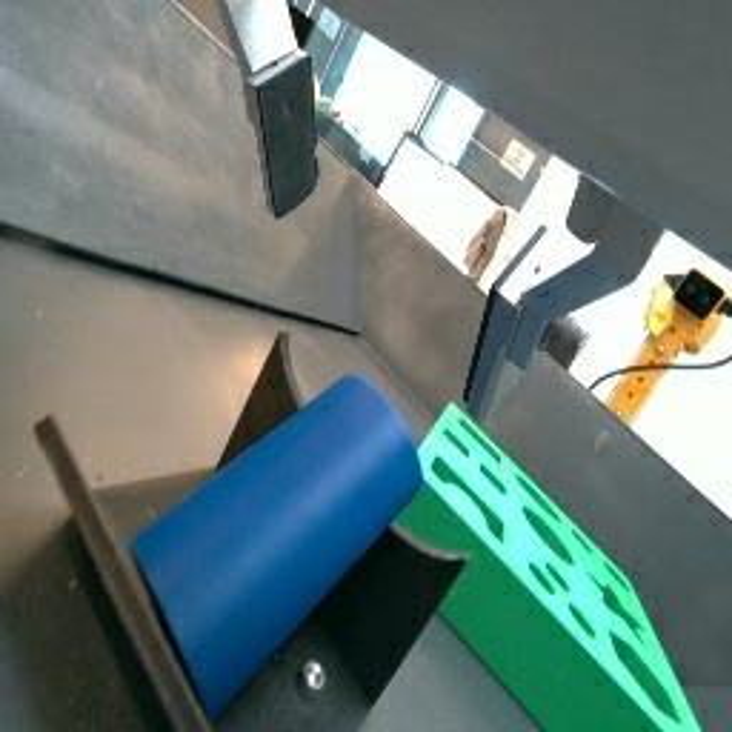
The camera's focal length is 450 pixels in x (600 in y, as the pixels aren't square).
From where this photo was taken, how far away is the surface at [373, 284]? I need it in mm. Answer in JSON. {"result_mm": 679}
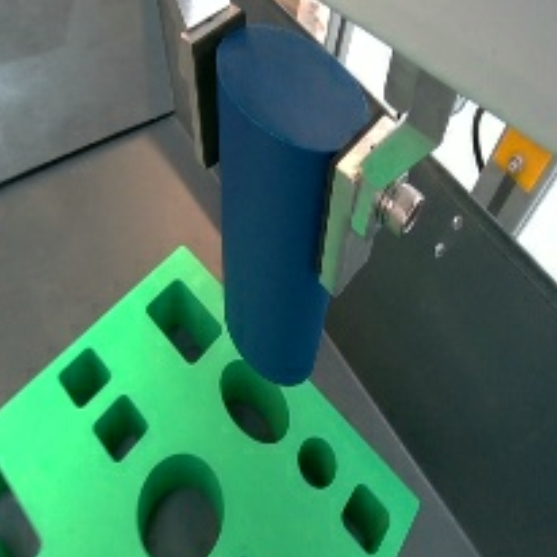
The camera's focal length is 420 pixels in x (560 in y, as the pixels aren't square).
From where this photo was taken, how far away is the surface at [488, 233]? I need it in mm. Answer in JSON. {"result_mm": 281}
